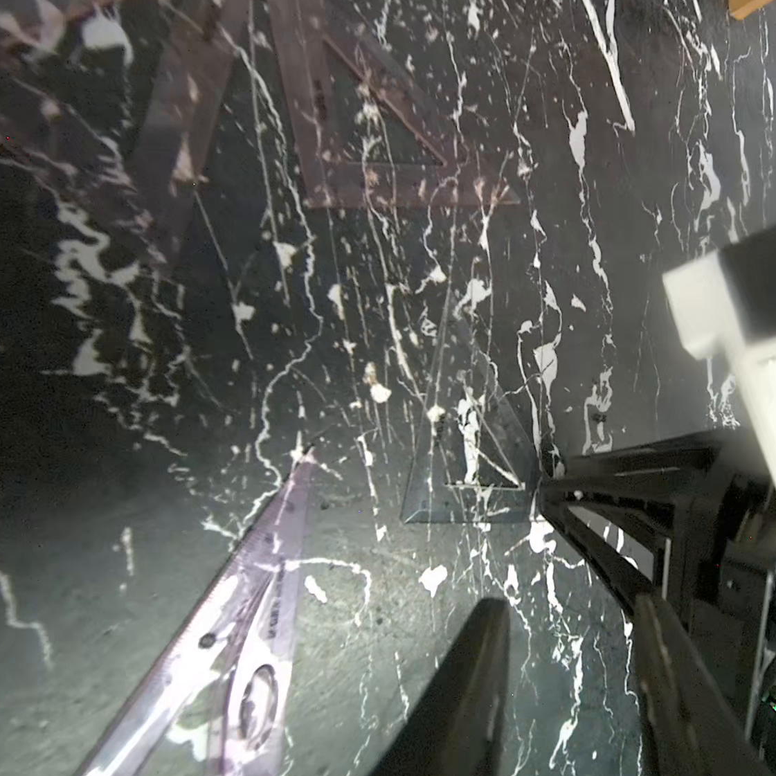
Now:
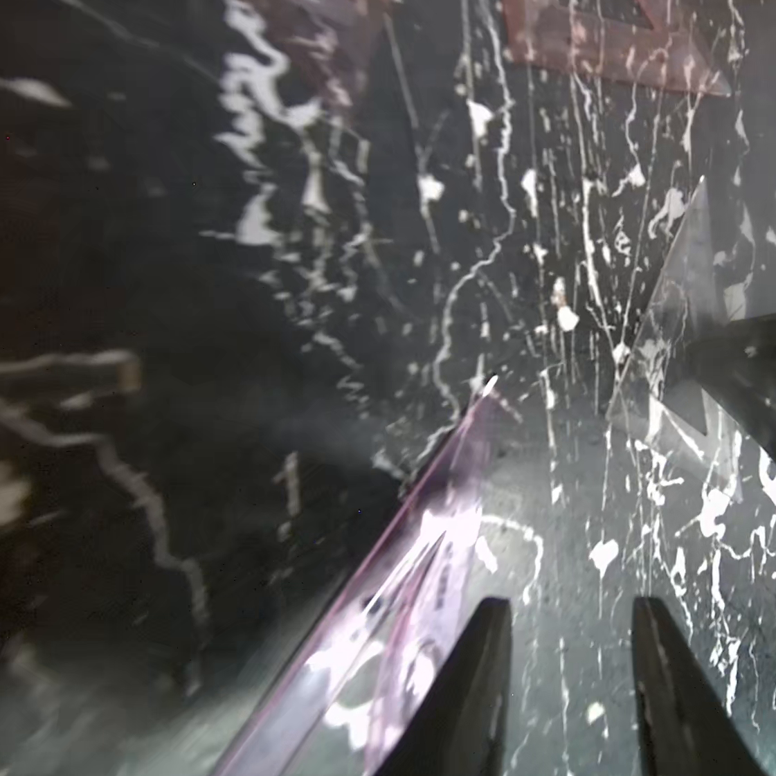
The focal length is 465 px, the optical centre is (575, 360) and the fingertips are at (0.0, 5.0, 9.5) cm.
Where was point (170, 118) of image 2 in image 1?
[11, 294]
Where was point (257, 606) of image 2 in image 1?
[100, 652]
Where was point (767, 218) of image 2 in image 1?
[570, 288]
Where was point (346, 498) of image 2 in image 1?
[179, 558]
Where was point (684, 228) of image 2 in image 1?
[488, 307]
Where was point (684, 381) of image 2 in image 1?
[500, 428]
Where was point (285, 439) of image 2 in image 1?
[120, 518]
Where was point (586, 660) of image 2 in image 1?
[423, 668]
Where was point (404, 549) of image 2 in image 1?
[236, 593]
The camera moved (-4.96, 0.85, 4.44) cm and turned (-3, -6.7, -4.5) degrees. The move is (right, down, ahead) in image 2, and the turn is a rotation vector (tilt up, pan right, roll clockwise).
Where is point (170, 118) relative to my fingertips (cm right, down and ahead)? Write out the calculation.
In image 1: (11, 294)
Lens distortion: small, but non-square pixels can throw off triangulation
Depth ~ 8.2 cm
Right of the camera ~ -7.1 cm
Down from the camera ~ -4.0 cm
From the fingertips = (right, down, depth) - fingertips = (-7.1, -4.0, 8.2) - (0.0, 5.0, 9.5) = (-7.1, -9.0, -1.3) cm
If I closed now, would that point be between the fingertips? no
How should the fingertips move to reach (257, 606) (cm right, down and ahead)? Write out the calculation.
In image 1: (100, 652)
Lens distortion: small
Corrected for the turn = (100, 652) rotated by (3, 6.7, 4.5) degrees = (193, 561)
Disparity in x = 193 - 257 = -64 px
Pixels from centre = 193 - 575 = -382 px
Depth = (focal length * move right - pixels from centre * move ahead) / disparity = (465 * (-4.96) - (-382) * 4.44) / (-64) = (-2306.4 - (-1696.08)) / (-64) = -610.32 / (-64) = 9.5 cm
Right of the camera ~ -6.5 cm
Down from the camera ~ 4.7 cm
From the fingertips = (right, down, depth) - fingertips = (-6.5, 4.7, 9.5) - (0.0, 5.0, 9.5) = (-6.5, -0.3, 0.0) cm
If I closed now, would that point be between the fingertips? no
